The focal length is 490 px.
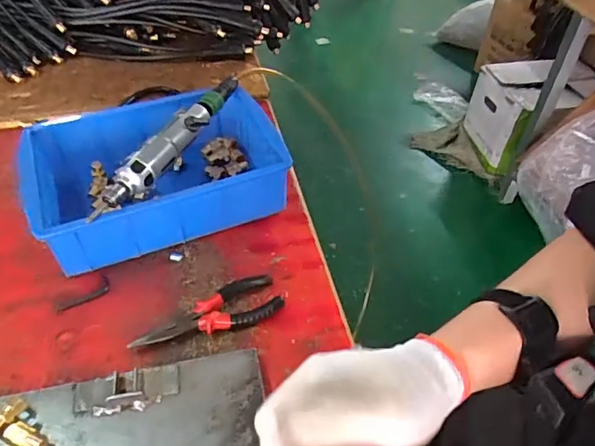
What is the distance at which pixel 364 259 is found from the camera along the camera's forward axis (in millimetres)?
1517

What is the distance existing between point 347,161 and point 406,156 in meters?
0.239

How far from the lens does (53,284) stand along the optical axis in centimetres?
54.7

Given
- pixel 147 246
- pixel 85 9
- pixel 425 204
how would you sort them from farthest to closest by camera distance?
1. pixel 425 204
2. pixel 85 9
3. pixel 147 246

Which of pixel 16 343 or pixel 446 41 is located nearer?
pixel 16 343

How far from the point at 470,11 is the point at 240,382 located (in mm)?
2388

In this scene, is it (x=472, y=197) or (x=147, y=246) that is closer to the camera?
(x=147, y=246)

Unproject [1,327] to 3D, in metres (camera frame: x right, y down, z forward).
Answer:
(-0.307, 0.108, 0.510)

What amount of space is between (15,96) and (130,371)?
563mm

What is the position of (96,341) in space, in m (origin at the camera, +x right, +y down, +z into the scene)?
(-0.204, 0.120, 0.501)

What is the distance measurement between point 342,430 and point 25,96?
30.46 inches

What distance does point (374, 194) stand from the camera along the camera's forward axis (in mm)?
1757

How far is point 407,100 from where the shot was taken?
217.0 centimetres

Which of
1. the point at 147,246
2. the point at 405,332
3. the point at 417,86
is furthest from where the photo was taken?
the point at 417,86

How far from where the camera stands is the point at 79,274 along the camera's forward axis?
0.556 meters

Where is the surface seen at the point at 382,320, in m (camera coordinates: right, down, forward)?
(0.234, 0.267, 1.349)

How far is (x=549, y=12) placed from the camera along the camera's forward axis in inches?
70.31

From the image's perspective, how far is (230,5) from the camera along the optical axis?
2.981ft

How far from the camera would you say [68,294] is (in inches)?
21.21

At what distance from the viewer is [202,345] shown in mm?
501

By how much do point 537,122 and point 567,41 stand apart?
24.8cm

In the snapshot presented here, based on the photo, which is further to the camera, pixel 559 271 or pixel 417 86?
pixel 417 86

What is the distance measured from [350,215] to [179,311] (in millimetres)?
1197
